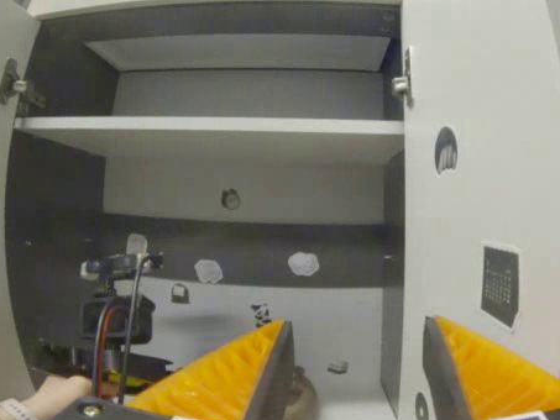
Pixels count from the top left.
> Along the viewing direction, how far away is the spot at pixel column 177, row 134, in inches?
roughly 16.6 inches
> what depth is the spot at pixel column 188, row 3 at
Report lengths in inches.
roughly 14.7 inches
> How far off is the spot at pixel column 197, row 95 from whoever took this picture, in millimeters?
roughly 647 millimeters
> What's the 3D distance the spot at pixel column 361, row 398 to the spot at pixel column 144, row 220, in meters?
roughly 0.489 meters
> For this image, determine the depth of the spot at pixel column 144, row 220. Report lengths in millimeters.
roughly 665 millimeters
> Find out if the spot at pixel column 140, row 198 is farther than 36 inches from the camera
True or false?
false
